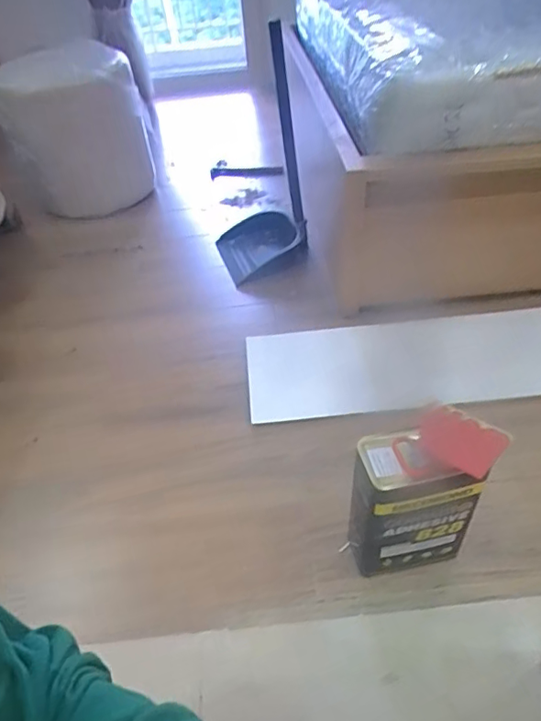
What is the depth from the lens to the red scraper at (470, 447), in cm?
67.2
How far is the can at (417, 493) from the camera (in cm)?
75.4
